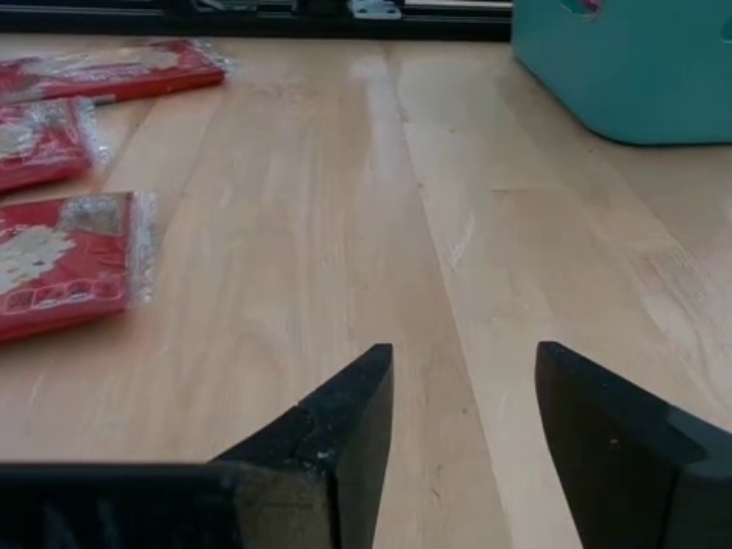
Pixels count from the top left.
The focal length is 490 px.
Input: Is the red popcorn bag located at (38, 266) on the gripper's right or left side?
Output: left
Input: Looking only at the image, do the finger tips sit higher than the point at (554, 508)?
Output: yes
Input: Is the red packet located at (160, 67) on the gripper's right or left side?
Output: left
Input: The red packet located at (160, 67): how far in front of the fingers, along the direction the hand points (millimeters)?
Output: 338
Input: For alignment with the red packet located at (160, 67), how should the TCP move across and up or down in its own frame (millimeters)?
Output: left 220; up 75
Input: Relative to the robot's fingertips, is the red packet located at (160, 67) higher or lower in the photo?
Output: higher
